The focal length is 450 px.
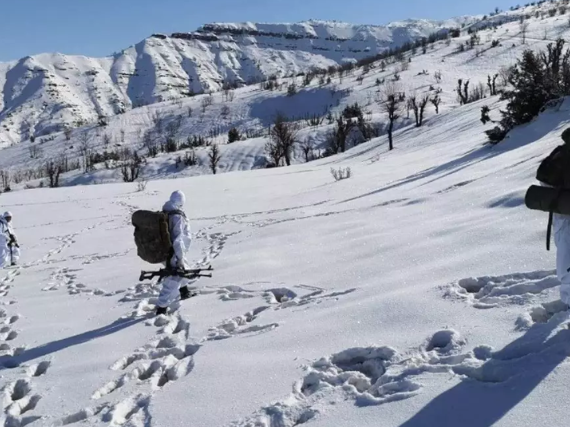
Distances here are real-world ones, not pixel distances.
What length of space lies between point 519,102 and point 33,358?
61.8ft

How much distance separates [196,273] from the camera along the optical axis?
7048 millimetres

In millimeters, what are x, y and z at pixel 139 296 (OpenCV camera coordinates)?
(-2447, 1392, 7671)

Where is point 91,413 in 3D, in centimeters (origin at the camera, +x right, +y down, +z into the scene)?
(-167, 174, 399)

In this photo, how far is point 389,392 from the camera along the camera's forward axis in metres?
3.33

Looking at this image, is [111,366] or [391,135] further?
[391,135]

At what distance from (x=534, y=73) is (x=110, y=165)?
5257 cm

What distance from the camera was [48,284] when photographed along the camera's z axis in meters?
9.56

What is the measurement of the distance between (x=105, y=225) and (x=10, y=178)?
63.8 meters

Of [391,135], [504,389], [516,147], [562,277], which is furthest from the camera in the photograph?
[391,135]

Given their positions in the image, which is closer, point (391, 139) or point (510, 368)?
point (510, 368)

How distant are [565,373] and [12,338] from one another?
6.67 meters

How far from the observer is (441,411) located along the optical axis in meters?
2.94

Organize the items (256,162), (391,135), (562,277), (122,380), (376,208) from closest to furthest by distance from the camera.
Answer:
(562,277), (122,380), (376,208), (391,135), (256,162)

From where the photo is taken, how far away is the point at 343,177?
22643 millimetres

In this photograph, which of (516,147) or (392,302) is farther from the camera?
(516,147)

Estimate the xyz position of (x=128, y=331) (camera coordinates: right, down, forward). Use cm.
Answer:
(-205, 154, 600)

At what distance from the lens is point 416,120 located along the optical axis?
49.2m

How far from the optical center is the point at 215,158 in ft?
174

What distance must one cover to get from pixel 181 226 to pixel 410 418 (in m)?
4.71

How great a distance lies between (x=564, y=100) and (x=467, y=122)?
14413 mm

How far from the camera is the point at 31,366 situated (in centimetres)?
528

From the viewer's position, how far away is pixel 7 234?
12.0 meters
